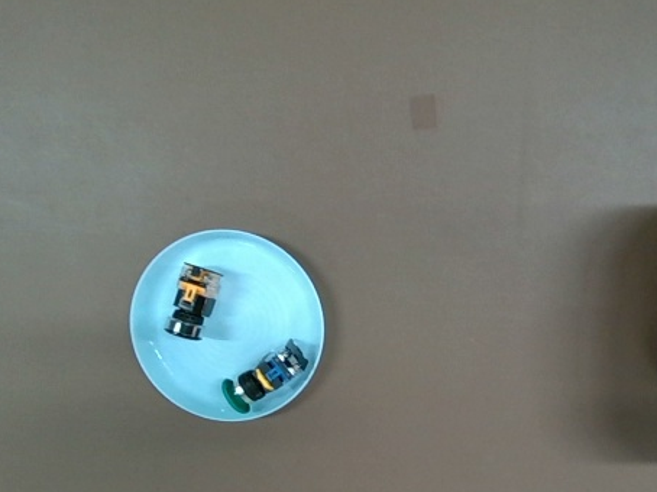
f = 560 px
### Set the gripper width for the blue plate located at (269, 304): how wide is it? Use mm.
185 mm

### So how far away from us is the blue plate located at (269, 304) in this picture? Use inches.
21.4 in

